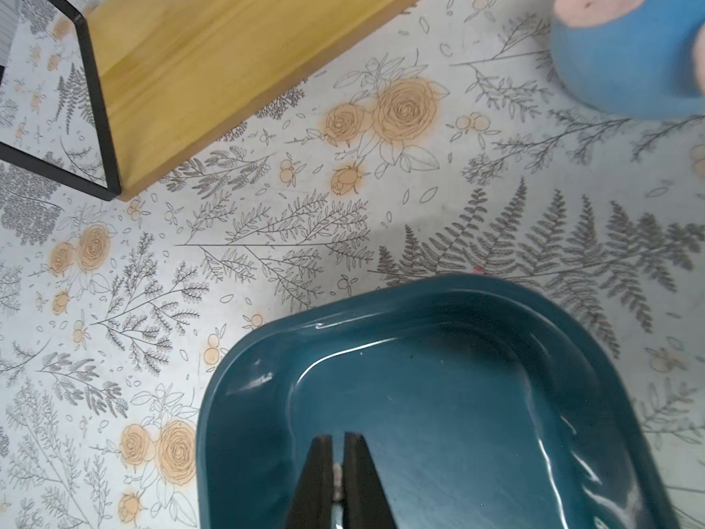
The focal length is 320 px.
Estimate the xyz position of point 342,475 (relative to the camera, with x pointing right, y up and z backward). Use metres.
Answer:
(-0.003, -0.052, -0.083)

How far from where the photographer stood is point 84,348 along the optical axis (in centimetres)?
25.4

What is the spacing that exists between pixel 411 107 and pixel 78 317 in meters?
0.312

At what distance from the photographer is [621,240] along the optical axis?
16.7 centimetres

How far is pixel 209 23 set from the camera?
0.271m

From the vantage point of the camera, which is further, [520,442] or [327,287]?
[327,287]

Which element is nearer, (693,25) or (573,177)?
(693,25)

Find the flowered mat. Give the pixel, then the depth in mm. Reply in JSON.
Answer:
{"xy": [232, 233], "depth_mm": 233}

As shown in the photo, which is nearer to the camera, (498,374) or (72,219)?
(498,374)

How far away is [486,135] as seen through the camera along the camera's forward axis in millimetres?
195

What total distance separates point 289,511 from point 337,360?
0.416ft

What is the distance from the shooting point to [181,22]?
0.922 ft

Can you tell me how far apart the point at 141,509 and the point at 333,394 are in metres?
0.166

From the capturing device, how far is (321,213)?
0.216m

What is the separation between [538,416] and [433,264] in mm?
88

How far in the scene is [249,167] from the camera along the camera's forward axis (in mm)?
239

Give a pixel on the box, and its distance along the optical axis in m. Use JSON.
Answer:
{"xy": [232, 381], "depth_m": 0.147}

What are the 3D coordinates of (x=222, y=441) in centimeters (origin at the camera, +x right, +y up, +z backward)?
(-6.1, -7.8, -14.5)

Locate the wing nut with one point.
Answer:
(336, 479)

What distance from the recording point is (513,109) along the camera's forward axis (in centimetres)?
19.4
